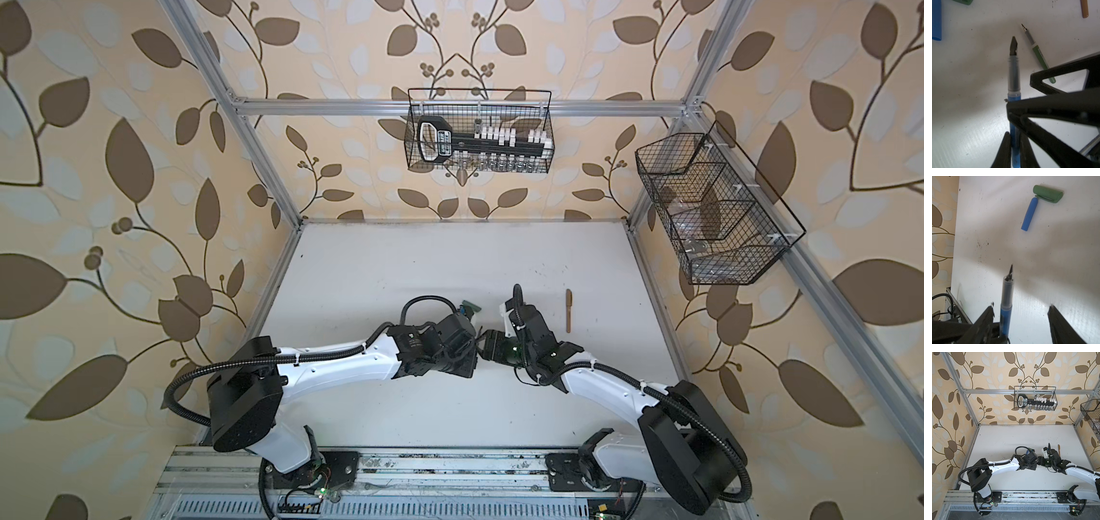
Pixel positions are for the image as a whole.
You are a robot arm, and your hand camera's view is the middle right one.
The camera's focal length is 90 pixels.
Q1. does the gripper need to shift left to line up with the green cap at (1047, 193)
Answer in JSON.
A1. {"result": false}

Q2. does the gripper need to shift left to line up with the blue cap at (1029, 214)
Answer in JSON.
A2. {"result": false}

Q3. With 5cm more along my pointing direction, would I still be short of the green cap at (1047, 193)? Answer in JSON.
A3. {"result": true}

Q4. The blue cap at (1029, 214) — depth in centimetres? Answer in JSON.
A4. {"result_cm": 18.0}

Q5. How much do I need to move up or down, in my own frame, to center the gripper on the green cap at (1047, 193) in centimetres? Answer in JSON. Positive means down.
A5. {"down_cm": -10.6}

